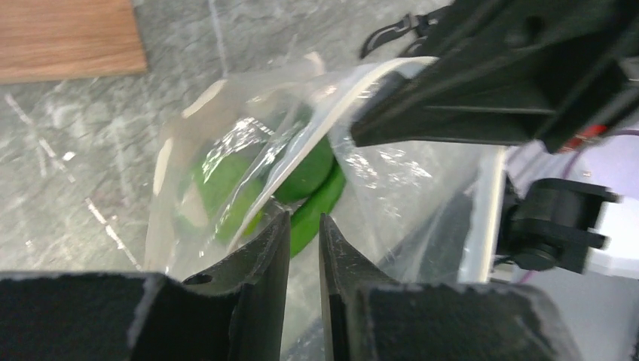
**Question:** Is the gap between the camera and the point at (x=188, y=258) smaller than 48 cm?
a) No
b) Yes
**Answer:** b

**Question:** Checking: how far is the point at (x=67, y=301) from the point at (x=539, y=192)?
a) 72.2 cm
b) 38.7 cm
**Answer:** b

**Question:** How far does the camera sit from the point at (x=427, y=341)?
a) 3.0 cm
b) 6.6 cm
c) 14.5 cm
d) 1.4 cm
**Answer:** a

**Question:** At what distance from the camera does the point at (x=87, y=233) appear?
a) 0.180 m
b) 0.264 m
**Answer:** b

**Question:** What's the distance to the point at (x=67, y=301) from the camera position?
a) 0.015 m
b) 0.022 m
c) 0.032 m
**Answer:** c

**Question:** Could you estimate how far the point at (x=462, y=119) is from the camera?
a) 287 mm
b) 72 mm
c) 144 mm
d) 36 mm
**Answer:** c

